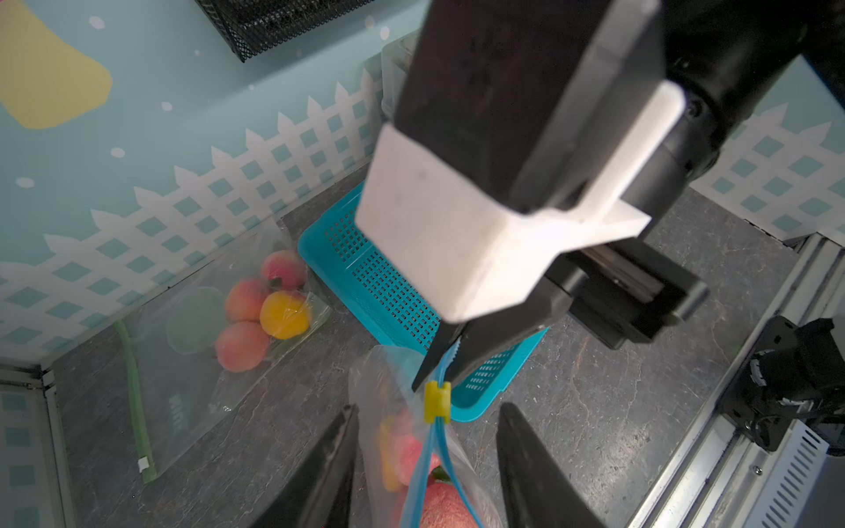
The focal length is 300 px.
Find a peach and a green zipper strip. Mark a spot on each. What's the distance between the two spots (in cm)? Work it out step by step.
Peach: pixel (242, 345), depth: about 43.5 cm
Green zipper strip: pixel (136, 405), depth: about 44.8 cm
Offset across the image: about 19.1 cm
Depth offset = 44.8 - 43.5 = 1.3 cm
Distance = sqrt(offset across the image^2 + depth offset^2) = sqrt(19.1^2 + 1.3^2) = 19.1 cm
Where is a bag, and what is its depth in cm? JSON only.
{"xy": [239, 314], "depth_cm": 46.1}
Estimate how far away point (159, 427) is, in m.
0.433
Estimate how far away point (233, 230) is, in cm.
59.8
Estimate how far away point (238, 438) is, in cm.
42.7
